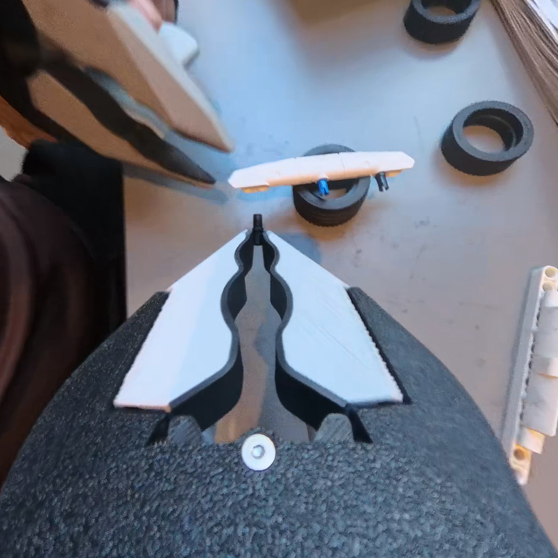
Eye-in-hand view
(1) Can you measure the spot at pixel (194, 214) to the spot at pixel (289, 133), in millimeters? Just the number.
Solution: 85
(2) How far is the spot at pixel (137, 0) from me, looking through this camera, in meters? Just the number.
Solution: 0.118
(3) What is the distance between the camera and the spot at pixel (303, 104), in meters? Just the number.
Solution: 0.201
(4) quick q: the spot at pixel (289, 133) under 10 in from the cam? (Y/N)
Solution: Y
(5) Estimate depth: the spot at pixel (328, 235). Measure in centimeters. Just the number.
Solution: 17.9
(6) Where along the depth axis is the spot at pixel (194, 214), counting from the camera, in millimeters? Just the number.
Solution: 188
